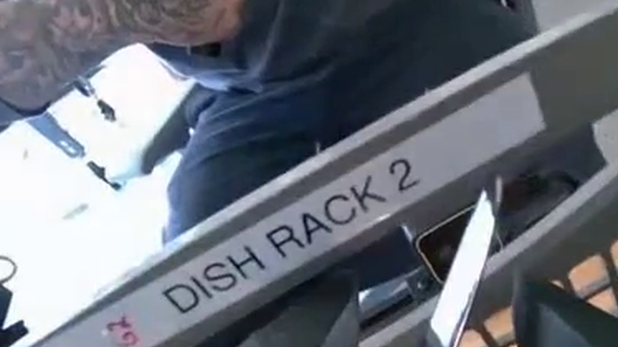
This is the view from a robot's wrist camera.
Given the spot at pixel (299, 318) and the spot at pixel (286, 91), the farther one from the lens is the spot at pixel (286, 91).
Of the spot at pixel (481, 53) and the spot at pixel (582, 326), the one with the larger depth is the spot at pixel (481, 53).
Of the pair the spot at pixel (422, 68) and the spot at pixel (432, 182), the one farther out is the spot at pixel (422, 68).
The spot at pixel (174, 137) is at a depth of 0.89 meters.
